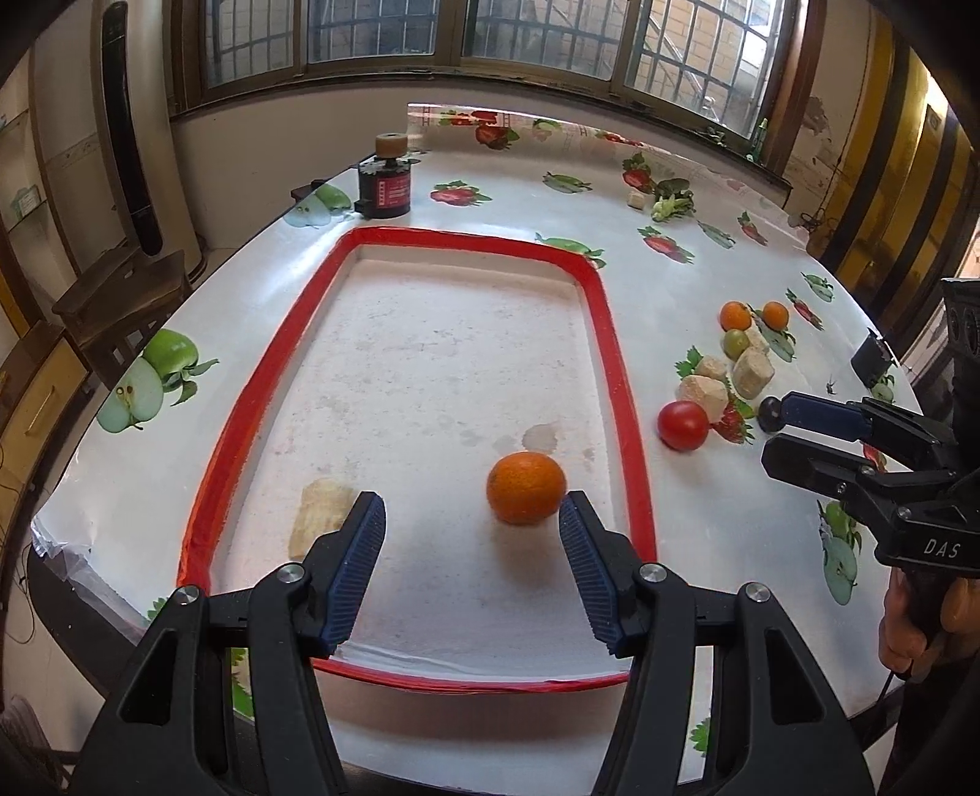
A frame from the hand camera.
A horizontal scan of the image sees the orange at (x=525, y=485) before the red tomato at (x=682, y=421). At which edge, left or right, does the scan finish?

Right.

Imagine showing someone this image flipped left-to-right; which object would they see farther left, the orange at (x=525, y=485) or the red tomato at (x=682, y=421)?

The red tomato.

